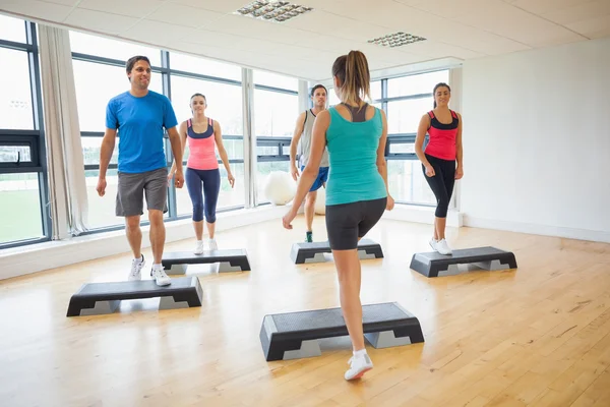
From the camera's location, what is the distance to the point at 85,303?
2.96m

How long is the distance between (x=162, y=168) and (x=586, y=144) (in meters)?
4.83

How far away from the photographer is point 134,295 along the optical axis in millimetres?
2959

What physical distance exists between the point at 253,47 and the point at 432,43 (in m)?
2.16

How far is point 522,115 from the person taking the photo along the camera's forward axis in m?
5.59

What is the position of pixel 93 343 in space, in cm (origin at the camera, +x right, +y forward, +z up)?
(-125, 253, -83)

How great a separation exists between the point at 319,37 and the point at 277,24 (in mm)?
617

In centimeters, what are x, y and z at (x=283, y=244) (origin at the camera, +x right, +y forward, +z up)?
(-27, 520, -50)

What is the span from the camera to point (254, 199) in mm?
7039

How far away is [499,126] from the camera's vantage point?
229 inches

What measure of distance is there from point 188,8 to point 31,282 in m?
2.84

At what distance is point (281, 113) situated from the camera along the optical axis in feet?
26.2

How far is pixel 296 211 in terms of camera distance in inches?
76.3

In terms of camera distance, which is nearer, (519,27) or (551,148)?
(519,27)

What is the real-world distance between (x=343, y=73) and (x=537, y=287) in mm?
2556

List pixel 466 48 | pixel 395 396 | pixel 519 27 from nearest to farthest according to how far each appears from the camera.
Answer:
pixel 395 396 < pixel 519 27 < pixel 466 48

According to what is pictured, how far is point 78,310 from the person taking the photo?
2965 millimetres

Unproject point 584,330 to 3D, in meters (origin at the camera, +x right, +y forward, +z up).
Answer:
(1.67, 2.55, -0.76)

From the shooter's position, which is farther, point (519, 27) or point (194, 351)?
point (519, 27)

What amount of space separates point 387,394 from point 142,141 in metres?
2.29

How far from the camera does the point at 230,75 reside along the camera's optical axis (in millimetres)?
6762

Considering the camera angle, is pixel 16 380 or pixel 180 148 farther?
pixel 180 148

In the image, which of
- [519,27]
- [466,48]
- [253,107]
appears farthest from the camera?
[253,107]
